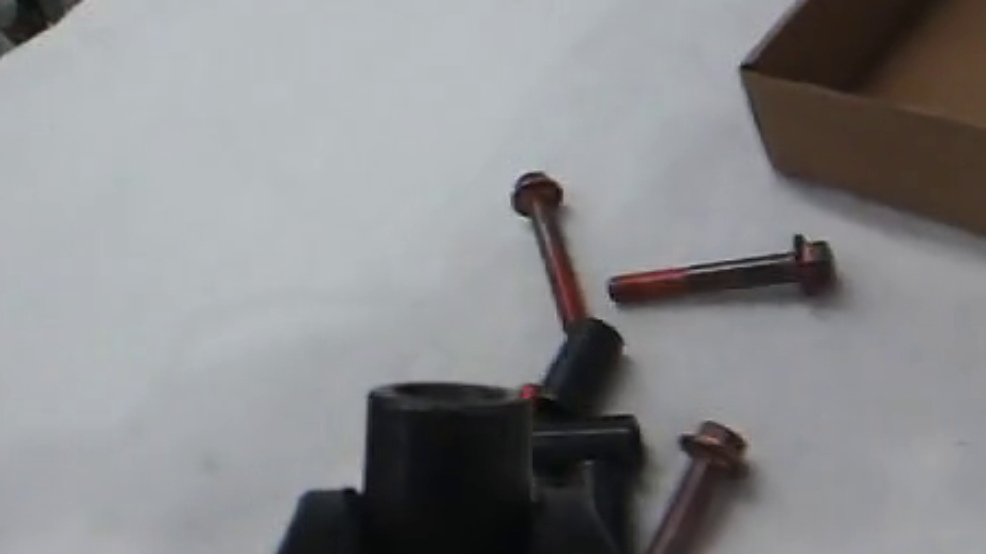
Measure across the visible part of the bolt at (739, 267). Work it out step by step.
Physical size: about 6.8 cm
Endpoints: (624, 273), (834, 263)
Apparent size = sqrt((834 - 624)^2 + (273 - 263)^2) = 210 px
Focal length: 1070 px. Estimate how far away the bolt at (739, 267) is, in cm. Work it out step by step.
Distance from the camera = focal length * physical size / apparent size = 1070 * 6.8 / 210 = 34.6 cm
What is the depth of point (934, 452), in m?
0.296
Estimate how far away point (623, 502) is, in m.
0.314
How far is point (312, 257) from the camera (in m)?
0.460
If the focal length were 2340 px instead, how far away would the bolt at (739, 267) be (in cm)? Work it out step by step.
Distance from the camera = focal length * physical size / apparent size = 2340 * 6.8 / 210 = 75.8 cm
